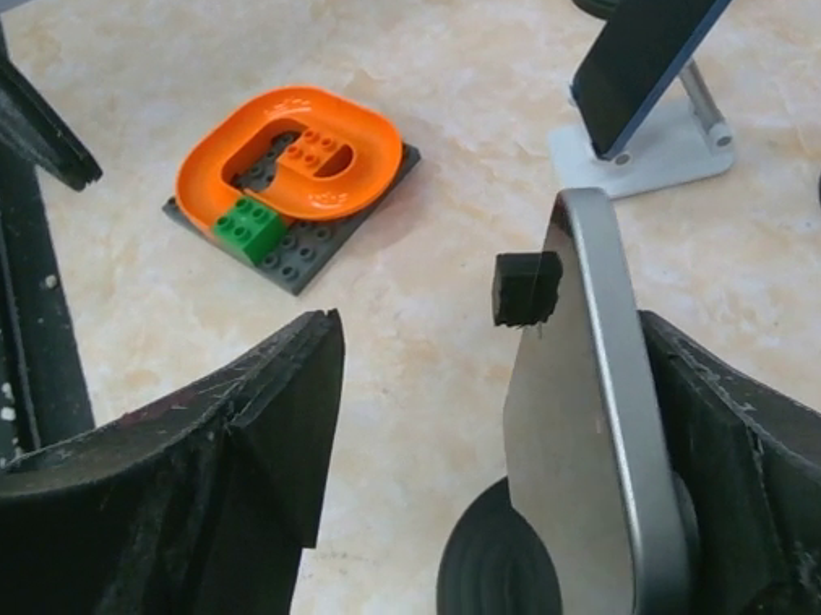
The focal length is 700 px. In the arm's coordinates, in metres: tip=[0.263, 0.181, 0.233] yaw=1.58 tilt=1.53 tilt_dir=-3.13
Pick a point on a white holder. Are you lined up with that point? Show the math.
White holder: at (679, 151)
Spot straight below the gripper: (536, 559)
Offset right in the image ≈ 0.099 m
Offset up in the image ≈ 0.238 m
Image right, in the arm's axes = (cos(yaw), sin(yaw)) = (cos(1.58), sin(1.58)) = (-0.009, 1.000)
Image up, in the arm's axes = (-sin(yaw), cos(yaw)) = (-1.000, -0.009)
Move = offset right × image right + offset up × image up = 0.099 × (-0.009, 1.000) + 0.238 × (-1.000, -0.009) = (-0.239, 0.097) m
Target = tip + move = (0.263, 0.181) + (-0.239, 0.097) = (0.024, 0.278) m
Length of the move = √((-0.239)² + 0.097²) = 0.258 m
Lined up (within 0.02 m)? 0.258 ≥ 0.02, so no
